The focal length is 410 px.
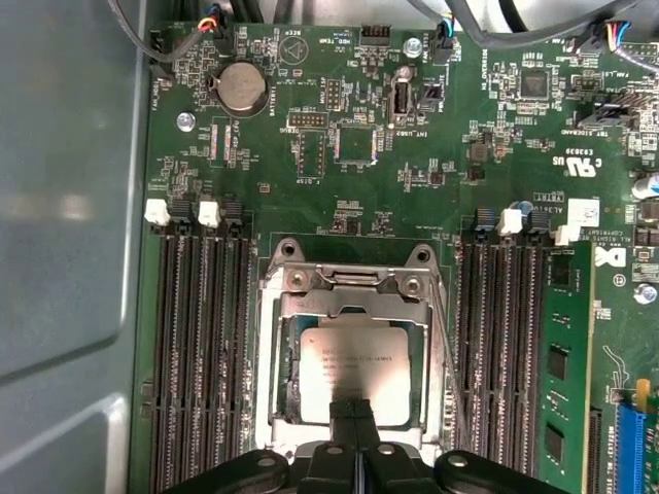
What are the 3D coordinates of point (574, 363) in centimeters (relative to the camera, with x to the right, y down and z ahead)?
(8.7, 4.0, 14.2)

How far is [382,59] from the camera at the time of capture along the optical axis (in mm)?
172

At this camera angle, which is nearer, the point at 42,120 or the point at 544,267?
the point at 42,120

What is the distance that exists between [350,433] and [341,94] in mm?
131

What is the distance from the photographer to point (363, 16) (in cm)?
18.6

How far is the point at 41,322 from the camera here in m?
0.12

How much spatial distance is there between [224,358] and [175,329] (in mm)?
24

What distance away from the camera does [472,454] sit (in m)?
0.10

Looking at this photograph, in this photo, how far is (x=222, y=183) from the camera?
0.17 metres

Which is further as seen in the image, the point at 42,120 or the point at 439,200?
the point at 439,200

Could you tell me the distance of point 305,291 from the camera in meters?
0.17

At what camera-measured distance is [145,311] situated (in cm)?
16.9

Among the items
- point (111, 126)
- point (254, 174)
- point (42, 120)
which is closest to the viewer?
point (42, 120)

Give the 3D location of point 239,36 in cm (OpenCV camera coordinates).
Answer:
(-3.8, -9.2, 17.3)

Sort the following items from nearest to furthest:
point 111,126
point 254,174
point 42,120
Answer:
1. point 42,120
2. point 111,126
3. point 254,174

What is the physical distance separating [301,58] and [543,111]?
0.10m

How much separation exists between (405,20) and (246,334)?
0.16 meters

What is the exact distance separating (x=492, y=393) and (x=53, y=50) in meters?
0.19

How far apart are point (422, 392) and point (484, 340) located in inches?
1.30

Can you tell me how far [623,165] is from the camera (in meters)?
0.17

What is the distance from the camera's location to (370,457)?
0.341 feet

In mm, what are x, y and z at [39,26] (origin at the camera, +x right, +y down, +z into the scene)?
(-81, -63, 114)
